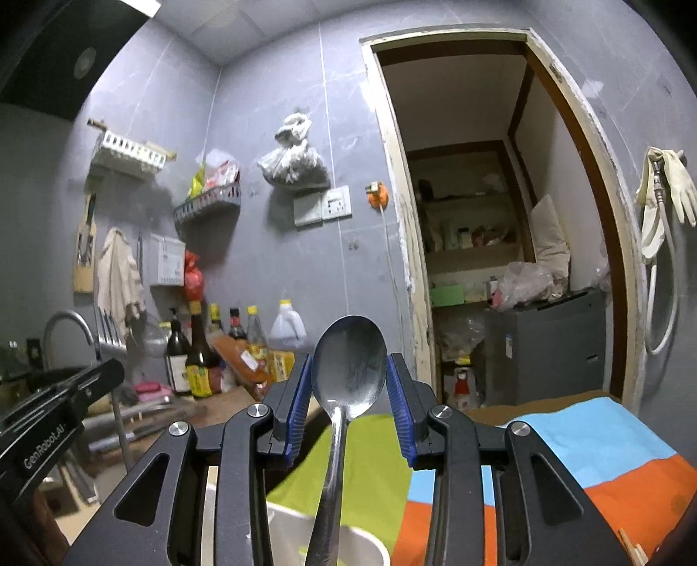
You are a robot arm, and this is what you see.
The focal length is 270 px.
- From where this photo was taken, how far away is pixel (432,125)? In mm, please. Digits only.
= 1670
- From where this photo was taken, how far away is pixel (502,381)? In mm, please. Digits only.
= 1031
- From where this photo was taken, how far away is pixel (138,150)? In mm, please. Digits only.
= 526
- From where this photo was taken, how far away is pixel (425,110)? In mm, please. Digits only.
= 1505
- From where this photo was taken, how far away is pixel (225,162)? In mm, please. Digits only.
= 850
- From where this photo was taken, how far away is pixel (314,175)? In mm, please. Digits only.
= 686
